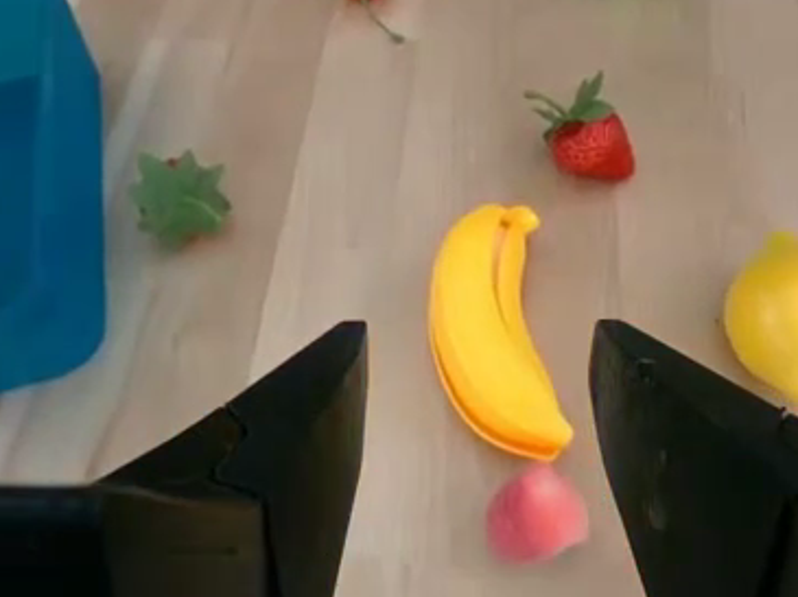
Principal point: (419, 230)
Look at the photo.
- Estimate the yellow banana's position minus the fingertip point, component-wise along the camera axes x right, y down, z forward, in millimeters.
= 15, 15, 129
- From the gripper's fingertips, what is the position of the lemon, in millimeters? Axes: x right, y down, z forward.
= 112, 9, 118
